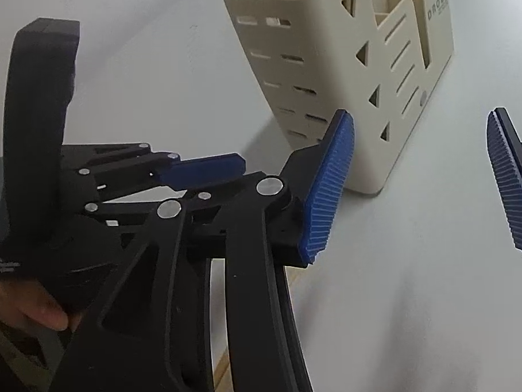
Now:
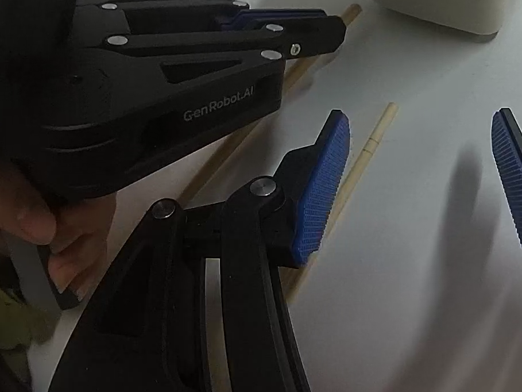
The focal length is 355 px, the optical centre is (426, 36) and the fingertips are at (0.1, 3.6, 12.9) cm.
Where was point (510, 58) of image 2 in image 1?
[396, 206]
